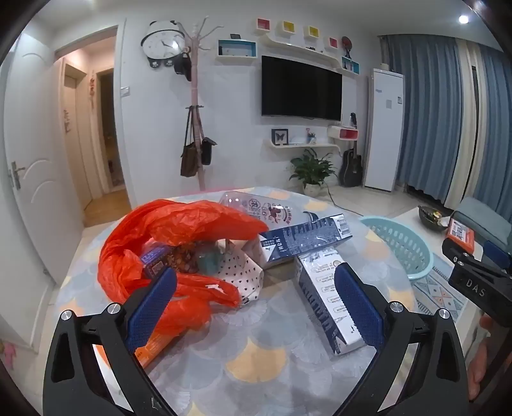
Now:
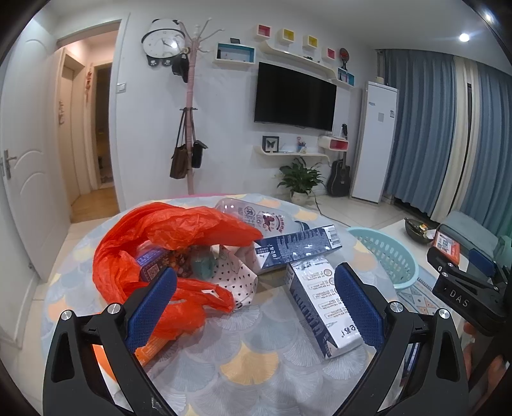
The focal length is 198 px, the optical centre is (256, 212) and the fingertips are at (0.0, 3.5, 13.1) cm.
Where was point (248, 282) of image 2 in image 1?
[254, 276]
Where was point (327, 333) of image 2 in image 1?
[336, 328]
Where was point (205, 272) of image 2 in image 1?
[210, 268]
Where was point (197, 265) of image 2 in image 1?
[201, 260]
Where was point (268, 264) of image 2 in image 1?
[274, 257]
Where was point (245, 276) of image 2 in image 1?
[251, 270]
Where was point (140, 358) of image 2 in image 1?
[143, 356]
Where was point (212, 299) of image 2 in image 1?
[216, 294]
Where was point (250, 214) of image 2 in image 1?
[255, 206]
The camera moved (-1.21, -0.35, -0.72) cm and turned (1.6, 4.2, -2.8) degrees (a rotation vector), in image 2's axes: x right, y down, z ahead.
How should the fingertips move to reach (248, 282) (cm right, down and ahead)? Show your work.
Same point in image 1: (254, 276)
Lens distortion: small
With the camera's turn undone = (254, 276) rotated by (-1.6, -4.2, 2.8) degrees = (236, 282)
Disparity in x = 236 - 248 = -12 px
Pixels from centre = 236 - 256 = -20 px
Depth = (focal length · move right - pixels from centre · move ahead) / disparity = (198 · (-1.21) - (-20) · (-0.72)) / (-12) = (-239.58 - 14.4) / (-12) = -253.98 / (-12) = 21.2 cm
Right of the camera ≈ -0.9 cm
Down from the camera ≈ 7.9 cm
From the fingertips = (right, down, depth) - fingertips = (-0.9, 7.9, 21.2) - (0.0, 3.5, 13.1) = (-0.9, 4.4, 8.1) cm
Would the fingertips close on that exact spot? no
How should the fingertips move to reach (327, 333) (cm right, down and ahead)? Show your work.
Same point in image 1: (336, 328)
Lens distortion: noticeable, but triangulation still works here
With the camera's turn undone = (336, 328) rotated by (-1.6, -4.2, 2.8) degrees = (315, 336)
Disparity in x = 315 - 327 = -12 px
Pixels from centre = 315 - 256 = 59 px
Depth = (focal length · move right - pixels from centre · move ahead) / disparity = (198 · (-1.21) - 59 · (-0.72)) / (-12) = (-239.58 - (-42.48)) / (-12) = -197.1 / (-12) = 16.4 cm
Right of the camera ≈ 7.3 cm
Down from the camera ≈ 12.3 cm
From the fingertips = (right, down, depth) - fingertips = (7.3, 12.3, 16.4) - (0.0, 3.5, 13.1) = (7.3, 8.8, 3.3) cm
Would the fingertips close on that exact spot? no
